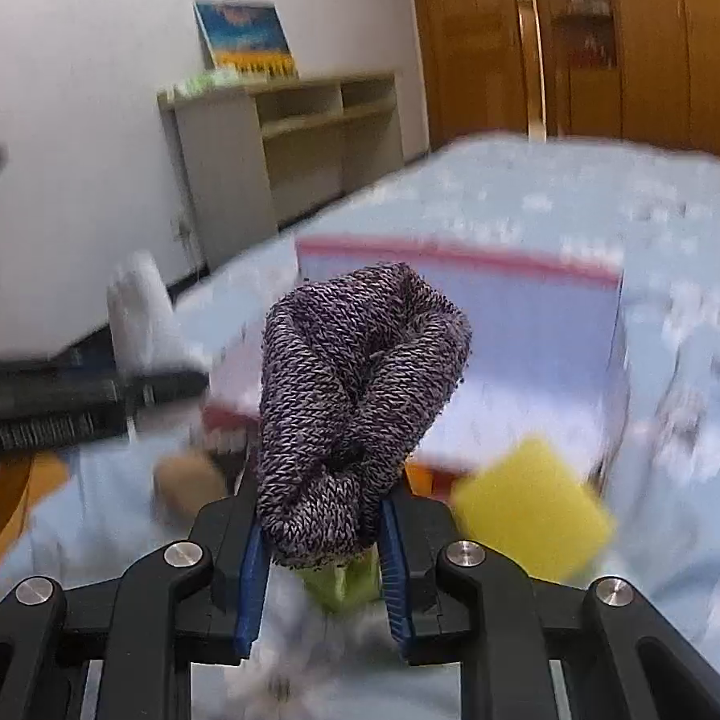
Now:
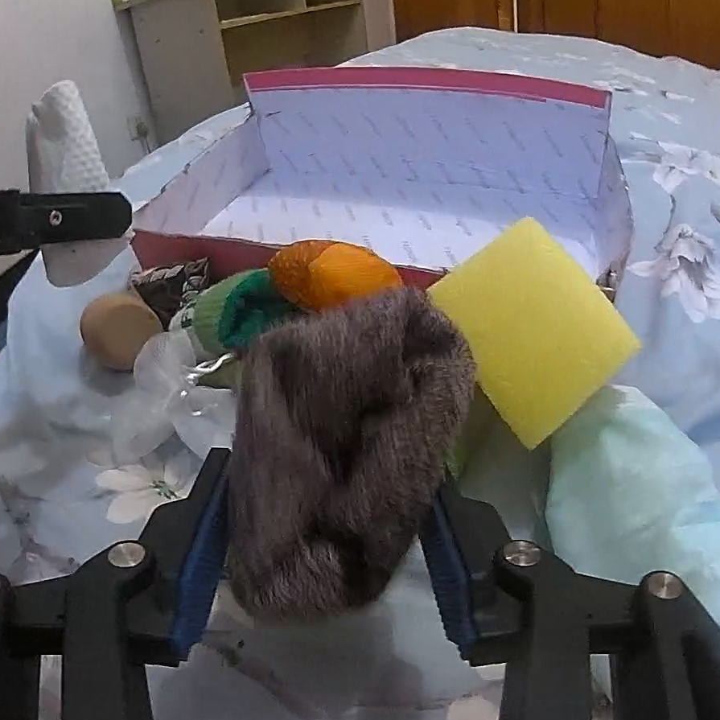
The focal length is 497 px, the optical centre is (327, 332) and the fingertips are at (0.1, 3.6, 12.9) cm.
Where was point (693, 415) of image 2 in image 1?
[663, 575]
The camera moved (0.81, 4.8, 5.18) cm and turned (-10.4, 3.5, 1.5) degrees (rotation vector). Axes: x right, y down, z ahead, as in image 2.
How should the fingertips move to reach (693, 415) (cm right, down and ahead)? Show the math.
In image 1: (663, 575)
Lens distortion: too large to triangulate
Estimated depth ≈ 16.2 cm
Right of the camera ≈ 15.1 cm
Down from the camera ≈ 3.4 cm
Offset = (right, down, depth) − fingertips = (15.1, 3.4, 16.2) − (0.1, 3.6, 12.9) = (15.0, -0.2, 3.3) cm
Would the fingertips close on that exact spot? no
